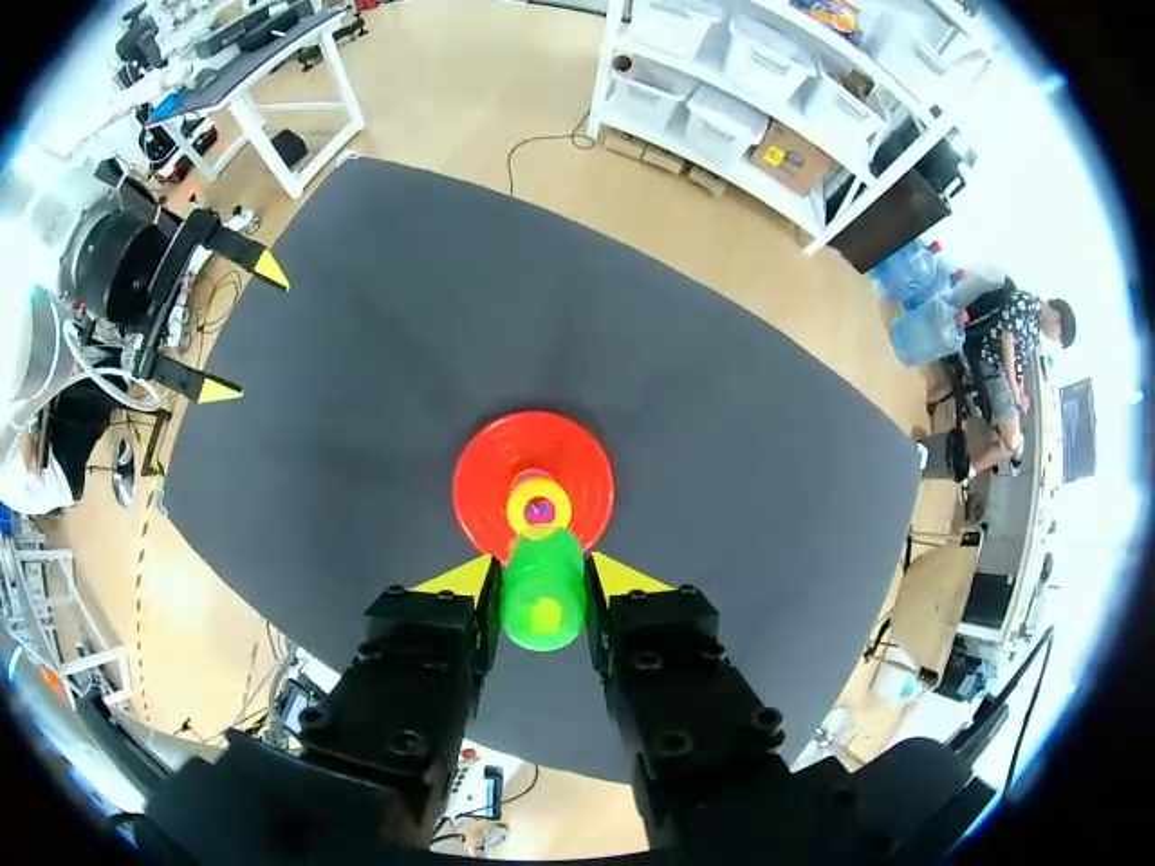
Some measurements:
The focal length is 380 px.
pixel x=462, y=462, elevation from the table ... 0.02 meters
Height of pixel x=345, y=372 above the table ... 0.00 meters
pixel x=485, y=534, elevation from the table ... 0.02 meters
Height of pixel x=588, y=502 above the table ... 0.02 meters
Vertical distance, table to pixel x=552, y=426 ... 0.02 meters
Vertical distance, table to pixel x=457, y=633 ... 0.34 meters
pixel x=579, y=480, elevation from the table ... 0.02 meters
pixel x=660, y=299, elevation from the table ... 0.00 meters
